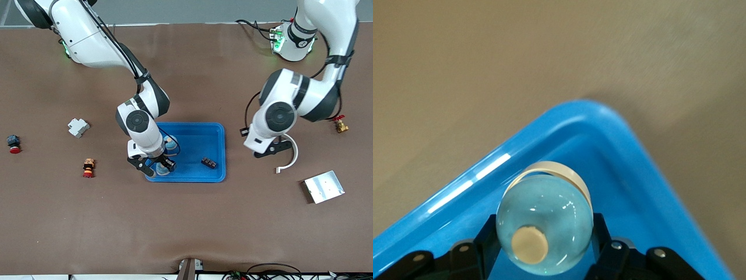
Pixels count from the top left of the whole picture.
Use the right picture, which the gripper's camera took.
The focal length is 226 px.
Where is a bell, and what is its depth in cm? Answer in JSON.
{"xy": [548, 224], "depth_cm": 11.8}
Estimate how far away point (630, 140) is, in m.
0.147
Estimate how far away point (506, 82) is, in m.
0.187
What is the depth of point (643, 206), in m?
0.166
